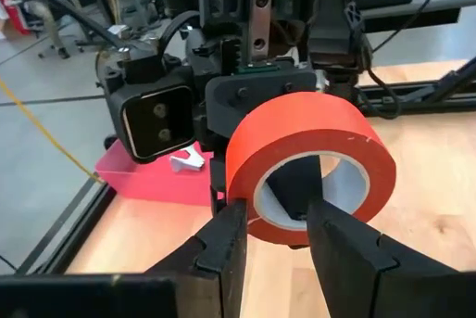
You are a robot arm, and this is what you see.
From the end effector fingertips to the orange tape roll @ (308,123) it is 3.3 cm.
